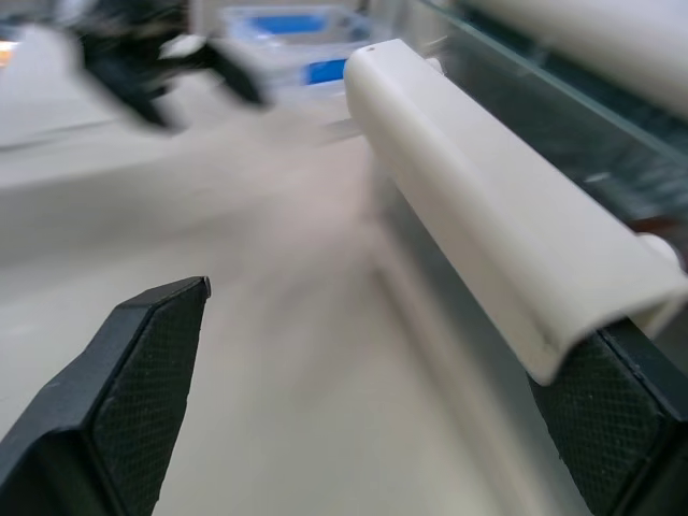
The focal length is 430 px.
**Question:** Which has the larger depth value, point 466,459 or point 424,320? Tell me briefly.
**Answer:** Point 424,320, I'd say.

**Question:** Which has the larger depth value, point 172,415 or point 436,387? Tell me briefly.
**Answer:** Point 436,387, I'd say.

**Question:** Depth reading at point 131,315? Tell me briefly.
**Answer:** The depth is 0.071 m.

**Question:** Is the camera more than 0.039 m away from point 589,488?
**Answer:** yes

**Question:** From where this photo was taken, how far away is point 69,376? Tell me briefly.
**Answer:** 0.060 m from the camera.

